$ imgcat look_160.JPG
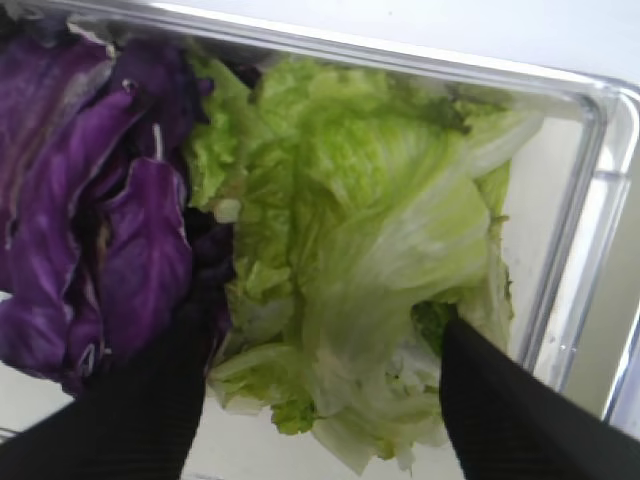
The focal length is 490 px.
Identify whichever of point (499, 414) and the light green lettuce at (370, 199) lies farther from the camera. the light green lettuce at (370, 199)
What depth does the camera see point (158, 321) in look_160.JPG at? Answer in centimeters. roughly 15.6 centimeters
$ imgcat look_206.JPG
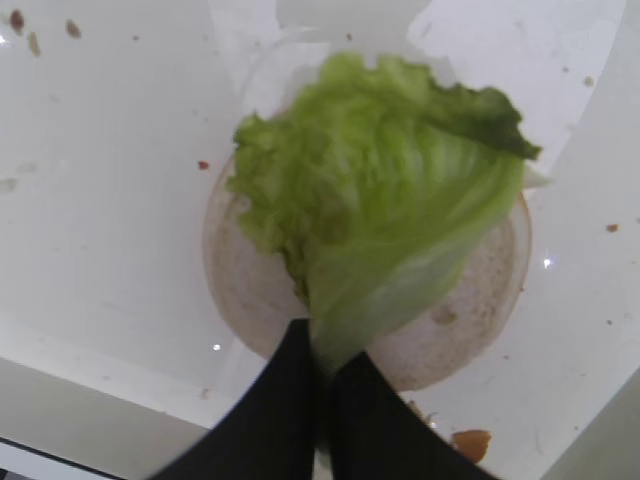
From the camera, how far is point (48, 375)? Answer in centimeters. roughly 18.3 centimeters
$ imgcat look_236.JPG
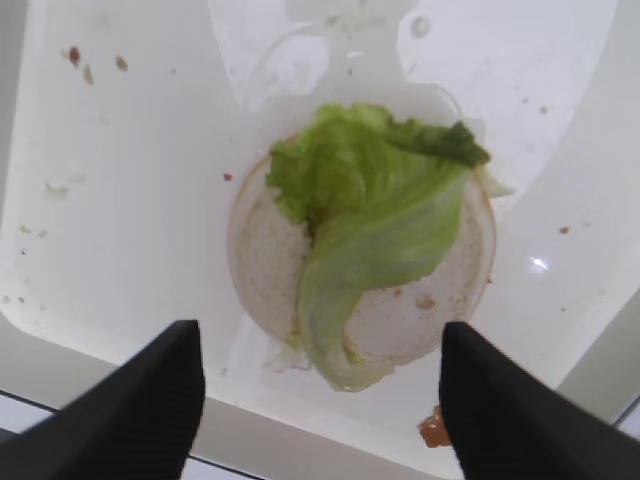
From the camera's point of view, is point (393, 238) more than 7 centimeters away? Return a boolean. true
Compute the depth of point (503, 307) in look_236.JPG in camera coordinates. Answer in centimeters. roughly 19.1 centimeters
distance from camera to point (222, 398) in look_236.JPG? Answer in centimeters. roughly 21.9 centimeters
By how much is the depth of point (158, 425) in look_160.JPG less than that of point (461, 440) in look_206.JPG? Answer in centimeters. 10.1 centimeters
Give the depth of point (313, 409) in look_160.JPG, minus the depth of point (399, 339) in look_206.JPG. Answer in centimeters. 2.2 centimeters
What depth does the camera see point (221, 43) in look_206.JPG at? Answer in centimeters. roughly 13.1 centimeters
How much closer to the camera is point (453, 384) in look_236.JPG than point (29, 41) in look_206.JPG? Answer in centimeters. 4.2 centimeters
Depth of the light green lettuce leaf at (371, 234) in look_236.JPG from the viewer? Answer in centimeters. roughly 15.0 centimeters
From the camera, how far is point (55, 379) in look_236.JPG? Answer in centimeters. roughly 21.4 centimeters
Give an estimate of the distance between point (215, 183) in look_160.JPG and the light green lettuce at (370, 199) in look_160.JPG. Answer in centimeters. roughly 4.4 centimeters
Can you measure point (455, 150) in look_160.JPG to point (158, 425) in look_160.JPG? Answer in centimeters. roughly 9.3 centimeters
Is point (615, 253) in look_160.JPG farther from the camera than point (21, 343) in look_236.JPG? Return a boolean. false
